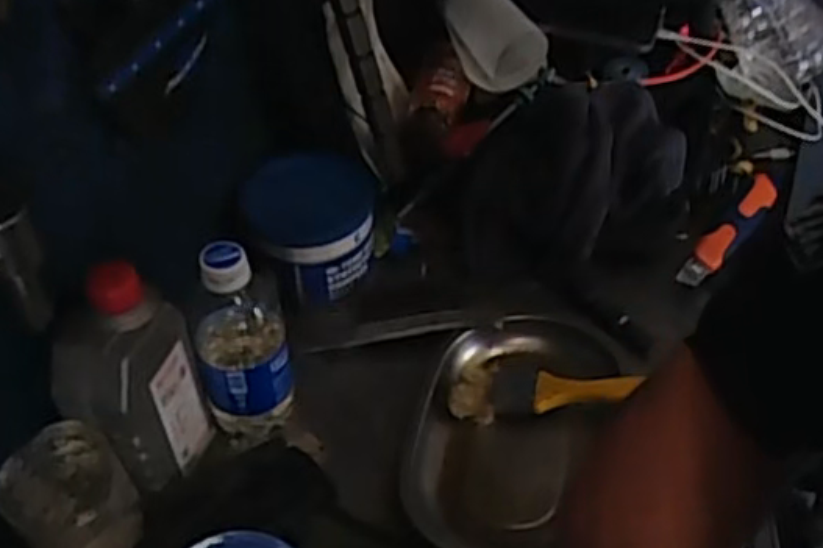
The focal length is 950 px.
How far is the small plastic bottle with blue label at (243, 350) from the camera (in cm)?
65.5
